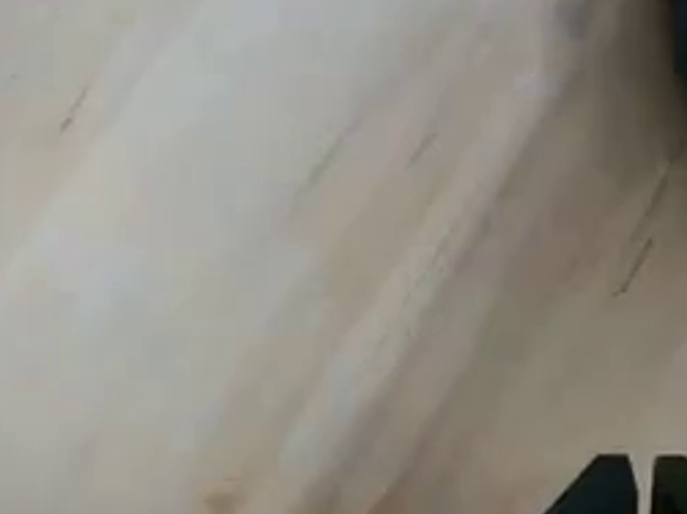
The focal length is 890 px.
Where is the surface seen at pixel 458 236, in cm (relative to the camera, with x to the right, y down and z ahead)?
(1.7, -0.3, 13.0)

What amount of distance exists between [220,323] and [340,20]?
1.93 inches

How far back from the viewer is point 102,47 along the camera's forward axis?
13.7 cm

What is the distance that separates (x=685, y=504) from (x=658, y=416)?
0.129 feet

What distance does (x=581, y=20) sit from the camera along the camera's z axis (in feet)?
0.461

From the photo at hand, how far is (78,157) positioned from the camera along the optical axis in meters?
0.132

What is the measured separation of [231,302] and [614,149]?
61 millimetres

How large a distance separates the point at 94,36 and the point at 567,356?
0.080 meters

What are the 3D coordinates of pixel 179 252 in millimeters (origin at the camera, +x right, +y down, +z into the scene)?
(-21, 0, 129)

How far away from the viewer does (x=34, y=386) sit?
0.124 metres

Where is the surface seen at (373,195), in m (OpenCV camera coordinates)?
(0.005, -0.009, 0.132)

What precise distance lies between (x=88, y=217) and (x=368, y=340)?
4.0cm

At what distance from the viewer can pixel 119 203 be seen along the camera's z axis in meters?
0.131

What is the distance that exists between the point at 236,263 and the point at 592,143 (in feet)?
0.183

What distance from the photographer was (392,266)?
12.9cm

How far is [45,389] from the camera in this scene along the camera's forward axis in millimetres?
124

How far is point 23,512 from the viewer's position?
0.119m

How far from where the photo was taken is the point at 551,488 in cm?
12.0
